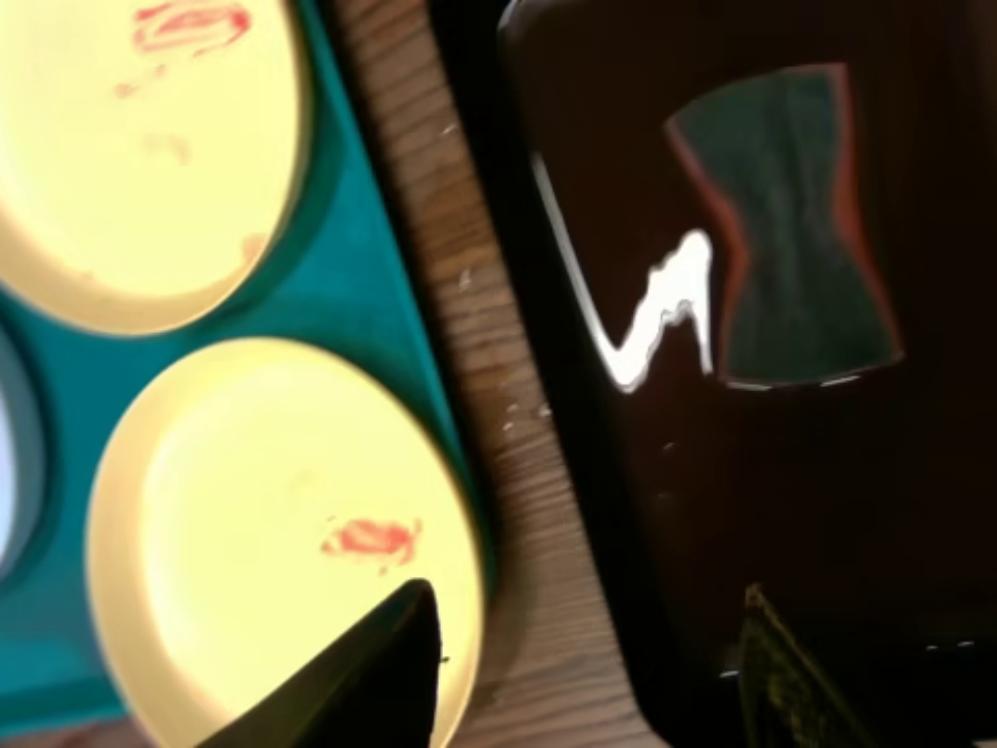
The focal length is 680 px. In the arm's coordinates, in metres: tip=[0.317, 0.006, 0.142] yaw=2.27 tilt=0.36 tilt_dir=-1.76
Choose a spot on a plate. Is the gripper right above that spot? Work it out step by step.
Plate: at (281, 505)
Where the gripper would land: (684, 409)
Offset right in the image ≈ -0.163 m
Offset up in the image ≈ -0.050 m
Image right, in the arm's axes = (cos(yaw), sin(yaw)) = (cos(2.27), sin(2.27)) = (-0.644, 0.765)
Image up, in the arm's axes = (-sin(yaw), cos(yaw)) = (-0.765, -0.644)
Move = offset right × image right + offset up × image up = -0.163 × (-0.644, 0.765) + (-0.050) × (-0.765, -0.644) = (0.143, -0.092) m
Goal = tip + move = (0.317, 0.006) + (0.143, -0.092) = (0.460, -0.086) m
Length of the move = √(0.143² + (-0.092)²) = 0.170 m
Lined up (within 0.02 m)? 0.170 ≥ 0.02, so no
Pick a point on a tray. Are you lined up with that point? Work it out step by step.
Tray: at (17, 676)
Where the gripper would land: (684, 409)
Offset right in the image ≈ -0.341 m
Offset up in the image ≈ -0.164 m
Image right, in the arm's axes = (cos(yaw), sin(yaw)) = (cos(2.27), sin(2.27)) = (-0.644, 0.765)
Image up, in the arm's axes = (-sin(yaw), cos(yaw)) = (-0.765, -0.644)
Move = offset right × image right + offset up × image up = -0.341 × (-0.644, 0.765) + (-0.164) × (-0.765, -0.644) = (0.345, -0.155) m
Goal = tip + move = (0.317, 0.006) + (0.345, -0.155) = (0.662, -0.149) m
Length of the move = √(0.345² + (-0.155)²) = 0.378 m
Lined up (within 0.02 m)? 0.378 ≥ 0.02, so no
